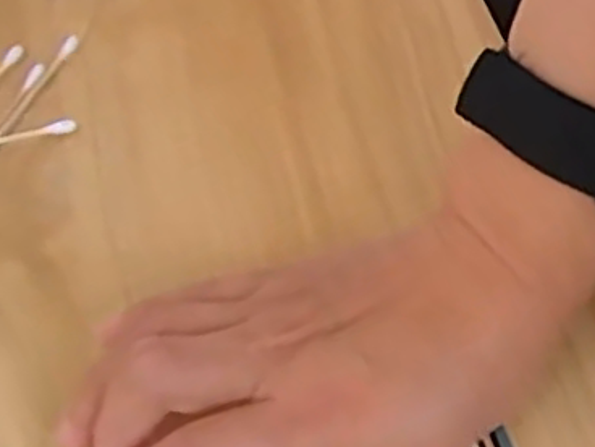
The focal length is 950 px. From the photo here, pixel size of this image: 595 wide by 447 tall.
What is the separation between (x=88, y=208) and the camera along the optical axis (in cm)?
35.3

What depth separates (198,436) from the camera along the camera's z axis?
263mm

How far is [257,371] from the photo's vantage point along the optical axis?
0.268 m

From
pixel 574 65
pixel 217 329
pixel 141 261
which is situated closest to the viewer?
pixel 574 65

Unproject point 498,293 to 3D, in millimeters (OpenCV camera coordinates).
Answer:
(57, 20, 267)

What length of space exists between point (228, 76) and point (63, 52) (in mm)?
70

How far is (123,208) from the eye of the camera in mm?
350

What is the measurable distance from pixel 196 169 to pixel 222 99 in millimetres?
34

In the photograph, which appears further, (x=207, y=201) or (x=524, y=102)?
(x=207, y=201)

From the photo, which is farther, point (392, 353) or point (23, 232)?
point (23, 232)

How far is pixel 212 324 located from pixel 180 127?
10.8 cm

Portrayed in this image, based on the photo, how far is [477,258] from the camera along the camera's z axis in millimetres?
272

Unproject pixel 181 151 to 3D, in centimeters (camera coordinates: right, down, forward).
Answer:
(-4.2, -2.7, 35.8)

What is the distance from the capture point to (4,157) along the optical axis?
1.207 ft

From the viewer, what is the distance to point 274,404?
0.866 feet

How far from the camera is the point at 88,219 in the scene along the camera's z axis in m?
0.351

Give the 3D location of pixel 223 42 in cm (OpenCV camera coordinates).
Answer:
(-2.9, -7.2, 38.4)

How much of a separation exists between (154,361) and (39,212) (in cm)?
11.4

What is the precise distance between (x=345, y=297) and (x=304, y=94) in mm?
112

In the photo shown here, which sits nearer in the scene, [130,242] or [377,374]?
[377,374]

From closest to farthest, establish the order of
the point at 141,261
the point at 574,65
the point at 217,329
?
the point at 574,65 < the point at 217,329 < the point at 141,261

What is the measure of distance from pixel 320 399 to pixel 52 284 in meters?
0.121

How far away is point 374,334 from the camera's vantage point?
0.268m
